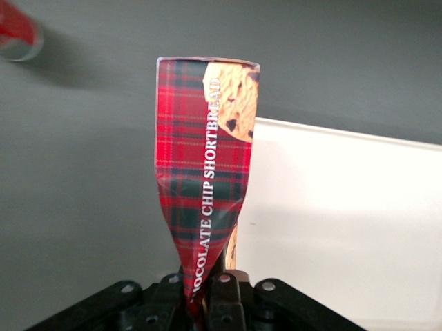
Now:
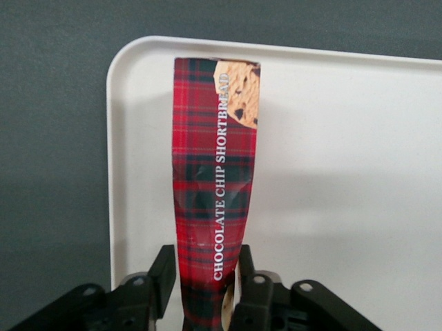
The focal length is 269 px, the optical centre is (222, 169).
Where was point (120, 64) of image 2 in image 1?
hidden
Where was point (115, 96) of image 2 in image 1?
hidden
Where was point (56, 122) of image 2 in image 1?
hidden
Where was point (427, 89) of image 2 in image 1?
[400, 160]
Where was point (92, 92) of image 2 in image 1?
hidden
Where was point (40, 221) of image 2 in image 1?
[157, 220]
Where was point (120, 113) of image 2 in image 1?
hidden
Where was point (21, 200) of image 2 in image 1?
[148, 205]
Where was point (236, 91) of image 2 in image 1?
moved
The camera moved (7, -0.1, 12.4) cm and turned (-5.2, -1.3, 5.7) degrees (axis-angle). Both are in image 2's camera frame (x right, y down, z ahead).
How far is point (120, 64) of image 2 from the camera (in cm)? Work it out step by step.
Match in image 1: hidden, so can't triangulate
Depth by eye ≈ 18.0 cm
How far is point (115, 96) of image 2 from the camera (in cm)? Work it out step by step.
Match in image 1: hidden, so can't triangulate
Depth by eye ≈ 18.4 cm
